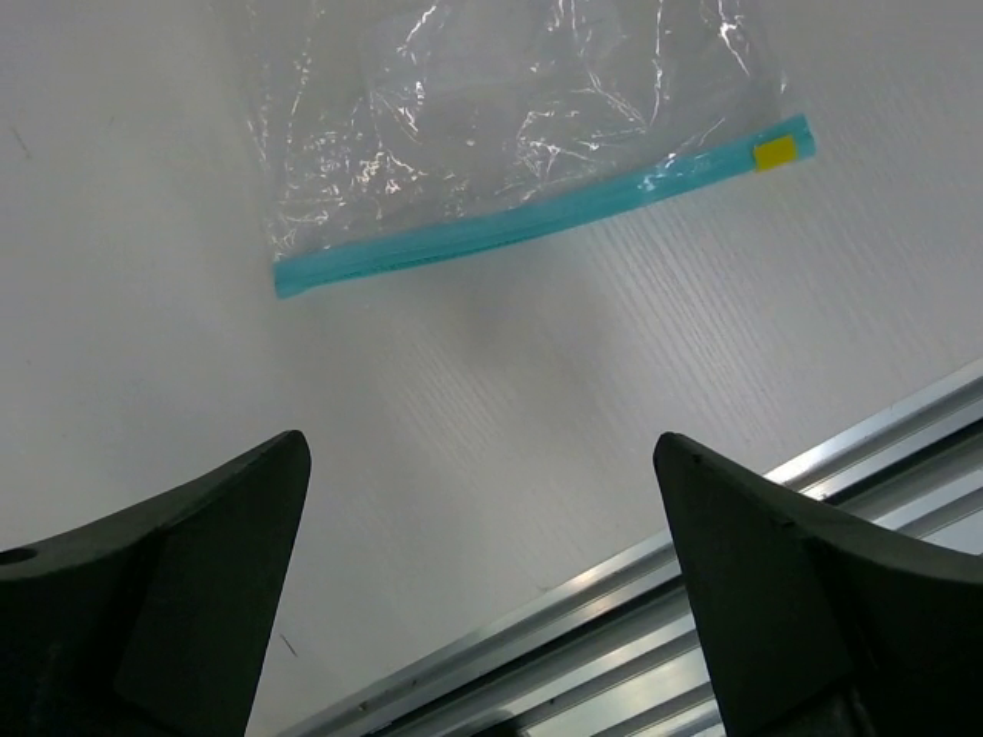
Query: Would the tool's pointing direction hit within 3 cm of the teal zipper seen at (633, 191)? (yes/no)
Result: No.
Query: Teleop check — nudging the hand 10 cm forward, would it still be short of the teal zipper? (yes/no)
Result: Yes.
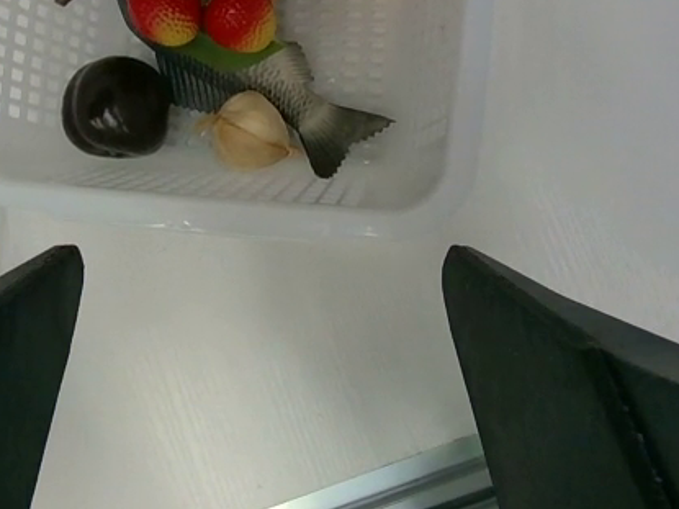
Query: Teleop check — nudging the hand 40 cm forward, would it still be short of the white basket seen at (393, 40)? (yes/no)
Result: No.
